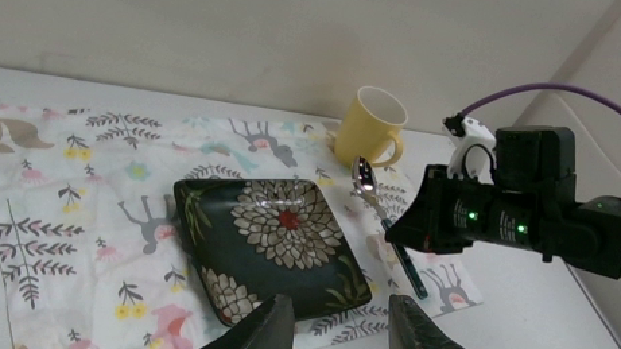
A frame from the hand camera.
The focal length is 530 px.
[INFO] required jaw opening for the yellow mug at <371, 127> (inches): 3.3
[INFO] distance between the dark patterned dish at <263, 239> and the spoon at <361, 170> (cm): 17.9
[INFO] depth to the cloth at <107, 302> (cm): 47.8
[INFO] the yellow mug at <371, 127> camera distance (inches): 28.2
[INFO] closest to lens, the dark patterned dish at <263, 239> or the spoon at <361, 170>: dark patterned dish
